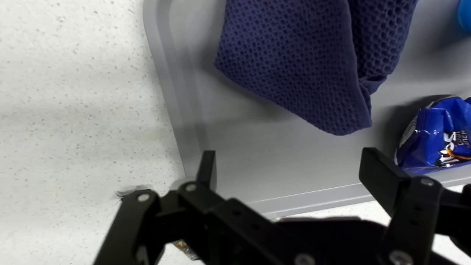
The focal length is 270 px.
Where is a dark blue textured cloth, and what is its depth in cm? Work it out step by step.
Location: (294, 58)
Edges: (216, 67), (395, 67)
Size in the image = 395 - 216 = 179 px
True size ≈ 14.0 cm
Depth = focal length · true size / size in the image = 270 · 14.0 / 179 = 21.1 cm
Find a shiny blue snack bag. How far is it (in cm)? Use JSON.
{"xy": [438, 140], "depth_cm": 27.9}
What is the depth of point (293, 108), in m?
0.245
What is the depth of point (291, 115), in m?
0.304
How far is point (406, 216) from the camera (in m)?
0.085
